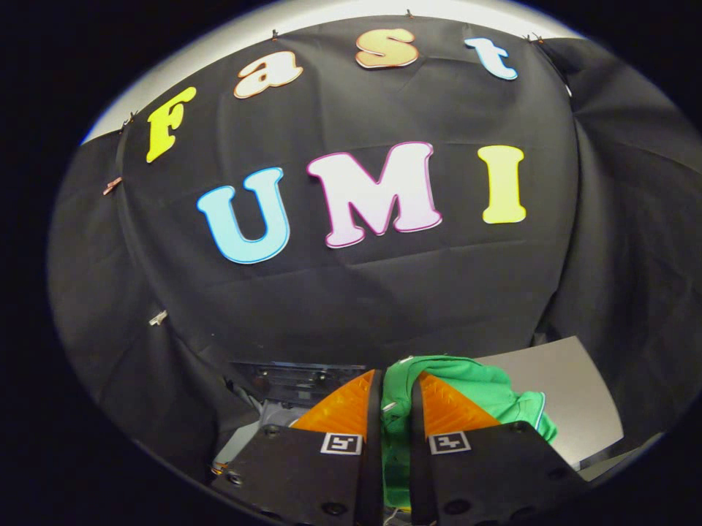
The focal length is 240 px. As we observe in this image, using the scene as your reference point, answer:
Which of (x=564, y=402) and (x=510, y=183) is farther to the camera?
(x=510, y=183)

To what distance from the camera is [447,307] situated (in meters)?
0.82

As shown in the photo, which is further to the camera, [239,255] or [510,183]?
[239,255]

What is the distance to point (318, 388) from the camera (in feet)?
1.52

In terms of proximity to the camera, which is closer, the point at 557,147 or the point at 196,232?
the point at 557,147

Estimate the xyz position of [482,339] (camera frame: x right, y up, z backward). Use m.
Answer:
(0.569, -0.392, -0.895)

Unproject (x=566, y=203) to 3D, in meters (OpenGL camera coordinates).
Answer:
(0.721, 0.256, -0.551)

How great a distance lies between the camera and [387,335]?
0.89m

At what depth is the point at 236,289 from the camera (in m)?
0.83

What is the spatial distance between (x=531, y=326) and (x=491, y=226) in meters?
0.64

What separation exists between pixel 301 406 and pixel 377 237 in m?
0.62

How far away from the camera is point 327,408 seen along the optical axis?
90 millimetres

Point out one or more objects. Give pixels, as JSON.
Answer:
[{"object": "green cloth garment", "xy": [468, 391]}]

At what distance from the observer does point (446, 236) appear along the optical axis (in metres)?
0.71

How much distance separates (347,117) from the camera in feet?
1.88

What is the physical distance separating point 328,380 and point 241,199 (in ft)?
2.10

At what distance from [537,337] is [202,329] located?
1651 millimetres

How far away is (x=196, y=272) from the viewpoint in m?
0.81
